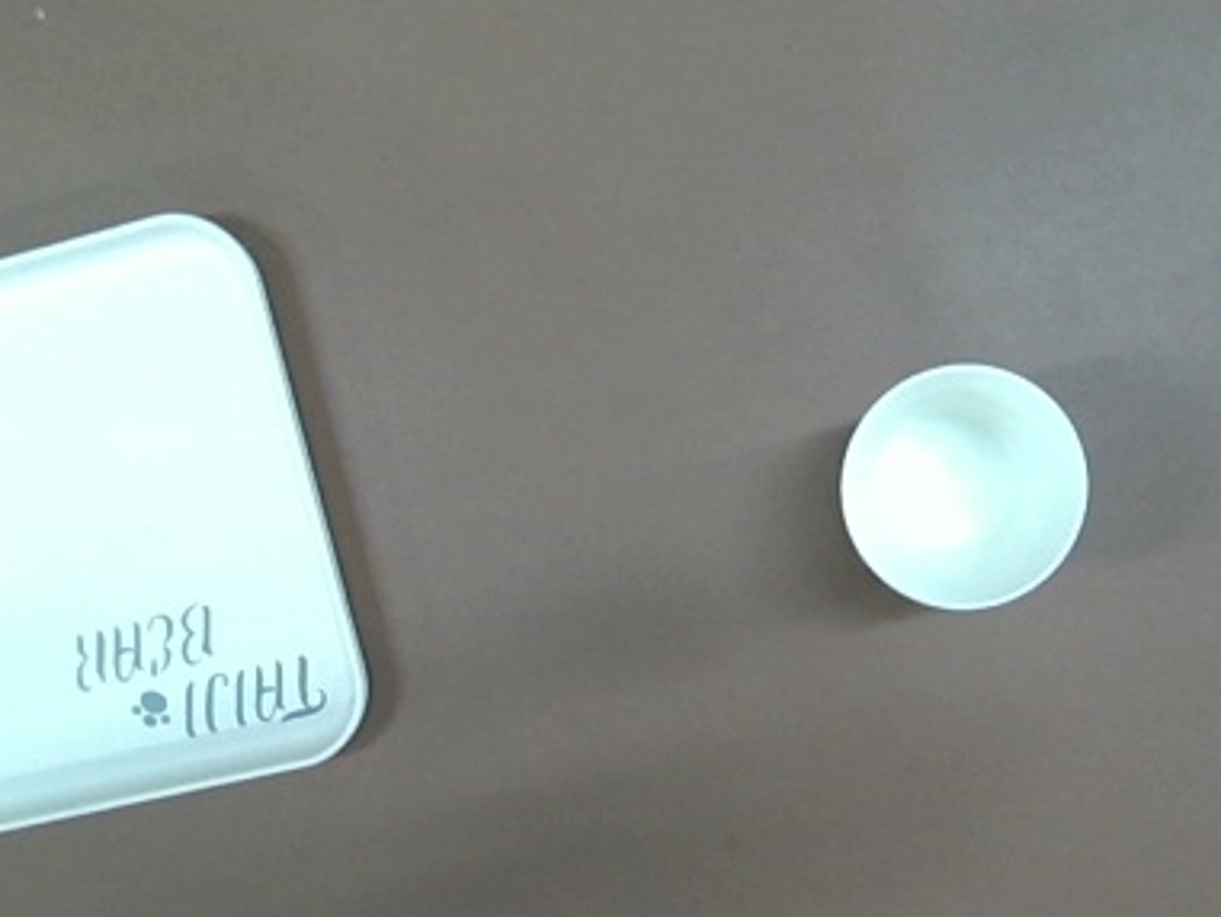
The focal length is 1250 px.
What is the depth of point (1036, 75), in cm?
44.8
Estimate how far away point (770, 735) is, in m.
0.487
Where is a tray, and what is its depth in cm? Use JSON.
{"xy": [40, 591], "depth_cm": 50.6}
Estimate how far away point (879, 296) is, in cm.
46.3
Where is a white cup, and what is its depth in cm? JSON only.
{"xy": [966, 482], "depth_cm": 45.6}
